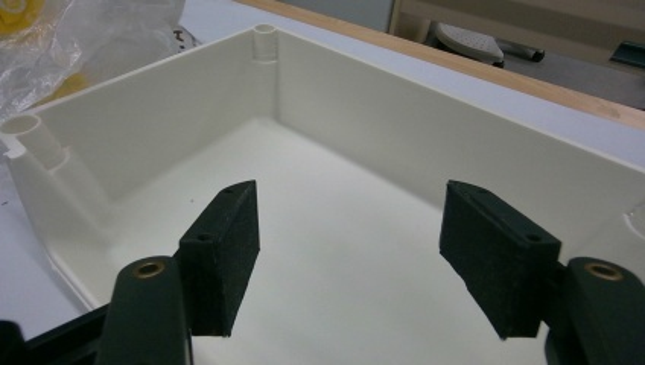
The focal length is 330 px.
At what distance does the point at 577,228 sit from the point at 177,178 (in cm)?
26.8

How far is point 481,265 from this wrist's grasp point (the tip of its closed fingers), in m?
0.045

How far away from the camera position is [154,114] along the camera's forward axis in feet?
0.734

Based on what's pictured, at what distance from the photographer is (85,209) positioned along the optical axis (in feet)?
0.651

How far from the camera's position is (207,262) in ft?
0.225

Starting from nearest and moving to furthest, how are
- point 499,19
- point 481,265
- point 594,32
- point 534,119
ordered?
point 481,265 → point 534,119 → point 594,32 → point 499,19

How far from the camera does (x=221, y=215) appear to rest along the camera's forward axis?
0.079m

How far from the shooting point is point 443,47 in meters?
1.858

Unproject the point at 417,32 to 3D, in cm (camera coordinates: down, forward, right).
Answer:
(-78.9, 173.7, 50.4)

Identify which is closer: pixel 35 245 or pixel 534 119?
pixel 35 245

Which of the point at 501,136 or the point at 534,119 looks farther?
the point at 534,119

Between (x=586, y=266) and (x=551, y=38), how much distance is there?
1469 mm

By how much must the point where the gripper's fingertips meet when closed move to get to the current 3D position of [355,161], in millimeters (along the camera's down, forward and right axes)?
(-23, 160, 18)

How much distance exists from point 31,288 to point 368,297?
0.194 meters

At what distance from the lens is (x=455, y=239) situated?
95mm

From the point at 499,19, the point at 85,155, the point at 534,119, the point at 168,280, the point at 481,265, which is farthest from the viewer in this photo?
the point at 499,19

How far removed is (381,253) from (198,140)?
0.166 metres

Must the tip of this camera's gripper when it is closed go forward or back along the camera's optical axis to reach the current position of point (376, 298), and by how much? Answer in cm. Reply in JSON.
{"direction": "forward", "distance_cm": 8.1}

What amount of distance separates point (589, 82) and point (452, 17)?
0.936 m

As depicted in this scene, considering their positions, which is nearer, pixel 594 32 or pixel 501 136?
pixel 501 136

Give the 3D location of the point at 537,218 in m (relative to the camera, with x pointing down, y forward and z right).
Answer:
(0.023, 0.206, 0.135)

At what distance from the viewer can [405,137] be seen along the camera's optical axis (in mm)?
237

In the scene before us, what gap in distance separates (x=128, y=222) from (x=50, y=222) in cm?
5.0

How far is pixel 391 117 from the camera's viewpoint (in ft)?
0.775

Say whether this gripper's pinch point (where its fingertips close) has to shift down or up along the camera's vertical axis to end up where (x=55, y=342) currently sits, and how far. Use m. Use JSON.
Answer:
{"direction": "down", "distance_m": 0.022}

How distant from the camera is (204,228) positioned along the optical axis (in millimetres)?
73

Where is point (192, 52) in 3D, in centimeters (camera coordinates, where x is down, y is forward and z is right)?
(-8.9, 22.6, -8.9)
